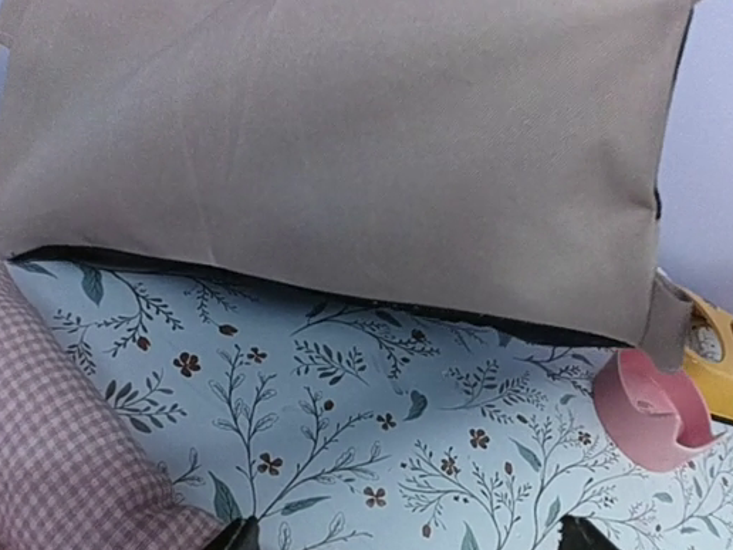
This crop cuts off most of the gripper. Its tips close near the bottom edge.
What's the left-right separation from the fingertips to the pink bowl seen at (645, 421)? Measure in cm. Digits only. Use signs: + is right.
18.9
What forward distance along the approach axis separates the fingertips from the pink bowl? Measure in cm. Digits only.
21.3
